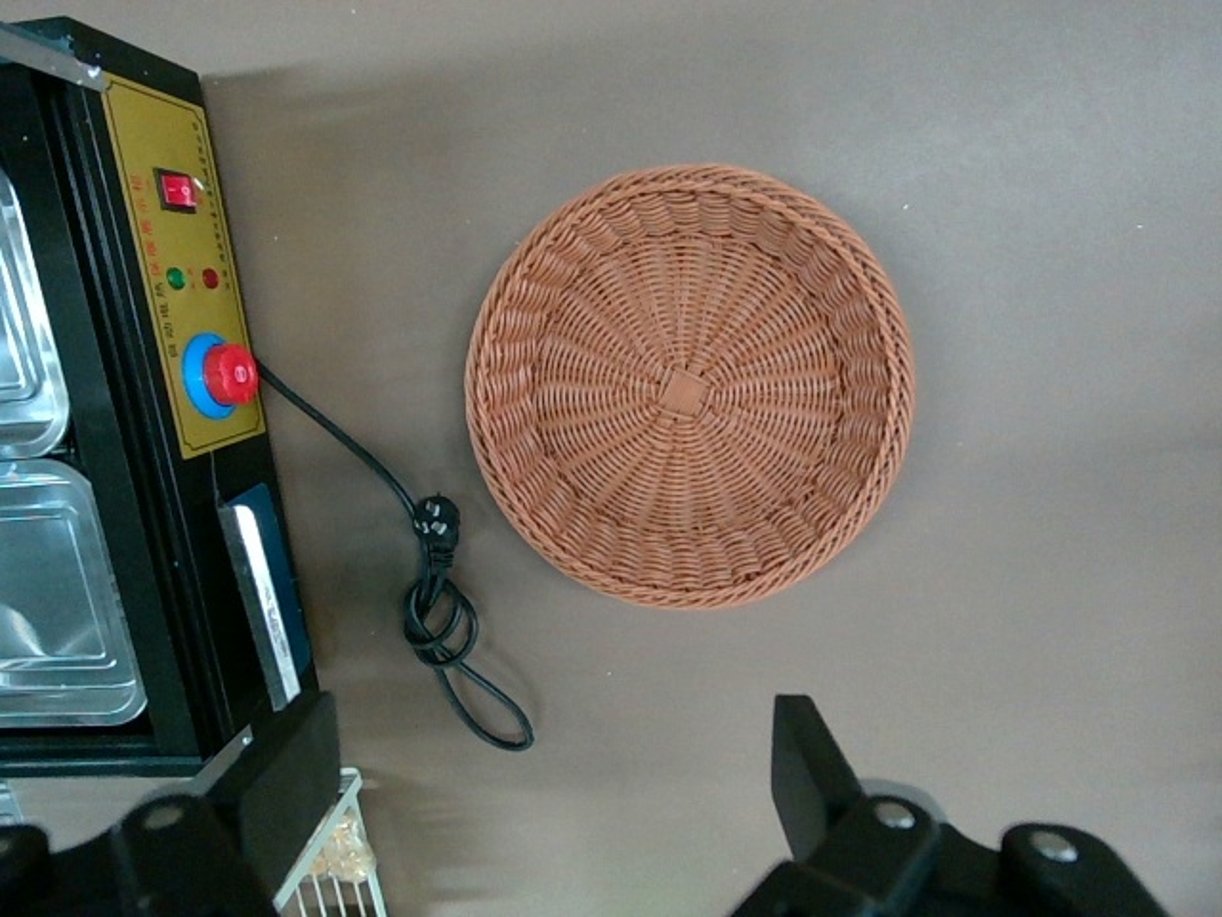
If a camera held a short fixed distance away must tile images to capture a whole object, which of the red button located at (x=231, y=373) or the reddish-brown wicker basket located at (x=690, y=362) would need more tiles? The reddish-brown wicker basket.
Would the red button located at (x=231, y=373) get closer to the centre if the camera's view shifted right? No.
